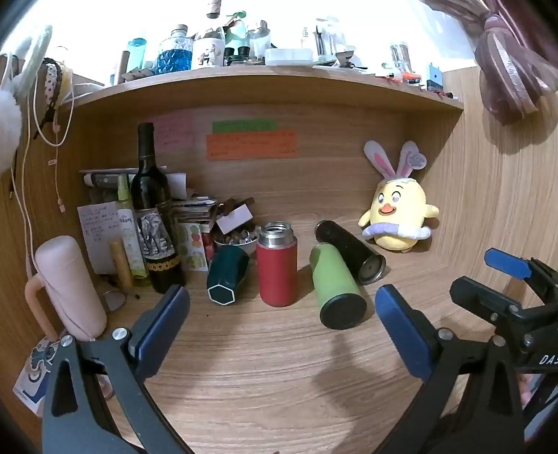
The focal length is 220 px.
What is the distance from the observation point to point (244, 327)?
0.303 metres

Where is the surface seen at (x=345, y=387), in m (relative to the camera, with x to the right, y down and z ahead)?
(0.074, 0.182, 0.197)

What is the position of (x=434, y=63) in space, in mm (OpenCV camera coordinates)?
(364, -382, 316)

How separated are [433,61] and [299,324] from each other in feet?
2.089

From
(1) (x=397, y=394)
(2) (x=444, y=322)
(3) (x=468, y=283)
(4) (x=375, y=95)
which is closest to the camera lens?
(3) (x=468, y=283)

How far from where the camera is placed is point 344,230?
0.483 meters

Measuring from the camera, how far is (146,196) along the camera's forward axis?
0.306 m

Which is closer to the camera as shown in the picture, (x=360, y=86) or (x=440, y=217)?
(x=360, y=86)

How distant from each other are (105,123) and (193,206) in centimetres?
32.8

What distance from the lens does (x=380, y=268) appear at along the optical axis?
0.398 meters

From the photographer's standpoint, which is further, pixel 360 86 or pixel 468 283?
pixel 360 86

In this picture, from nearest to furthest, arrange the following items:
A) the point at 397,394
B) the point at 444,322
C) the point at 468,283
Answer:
the point at 468,283 < the point at 397,394 < the point at 444,322

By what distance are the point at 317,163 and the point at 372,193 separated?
187 millimetres

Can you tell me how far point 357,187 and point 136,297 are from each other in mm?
579

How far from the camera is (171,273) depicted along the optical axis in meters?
0.359

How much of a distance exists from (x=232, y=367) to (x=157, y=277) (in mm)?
213

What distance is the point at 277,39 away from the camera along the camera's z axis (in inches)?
15.22

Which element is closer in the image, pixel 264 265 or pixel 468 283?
pixel 468 283

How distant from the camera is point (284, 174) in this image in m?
0.526

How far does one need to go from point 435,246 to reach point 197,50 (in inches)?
25.43

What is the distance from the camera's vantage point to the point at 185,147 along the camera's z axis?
465 mm

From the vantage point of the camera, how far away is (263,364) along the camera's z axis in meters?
0.237

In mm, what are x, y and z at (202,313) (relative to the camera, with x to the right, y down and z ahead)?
(-125, 139, 327)
